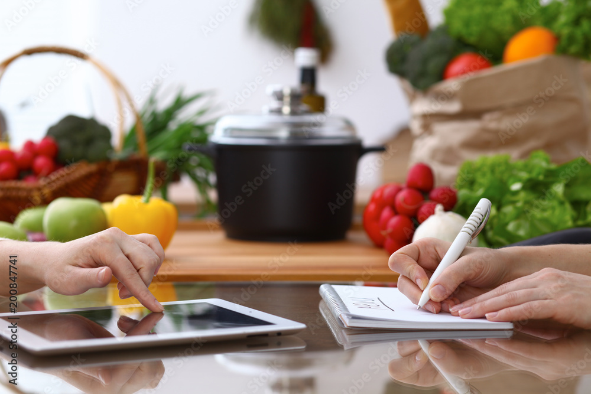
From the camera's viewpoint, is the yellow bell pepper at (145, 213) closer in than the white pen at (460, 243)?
Nope.
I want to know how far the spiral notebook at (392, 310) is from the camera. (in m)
Around 0.94 m.
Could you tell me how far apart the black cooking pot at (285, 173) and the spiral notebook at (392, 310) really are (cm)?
~53 cm
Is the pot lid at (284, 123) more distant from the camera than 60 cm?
Yep.
